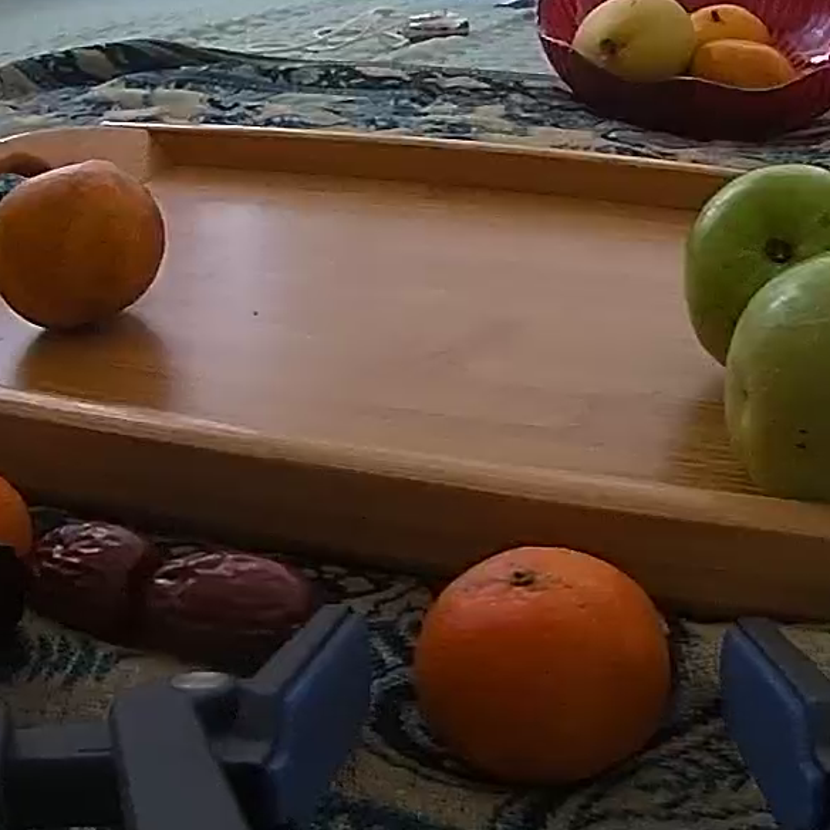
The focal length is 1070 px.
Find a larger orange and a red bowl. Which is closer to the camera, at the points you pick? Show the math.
Larger orange: at (543, 677), depth ~ 15.1 cm
Red bowl: at (812, 16), depth ~ 66.8 cm
Depths: 15.1 < 66.8
Answer: larger orange
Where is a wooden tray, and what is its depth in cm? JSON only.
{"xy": [425, 357], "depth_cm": 28.2}
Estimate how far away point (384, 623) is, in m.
0.19
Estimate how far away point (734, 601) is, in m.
0.19
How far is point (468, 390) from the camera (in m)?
0.27
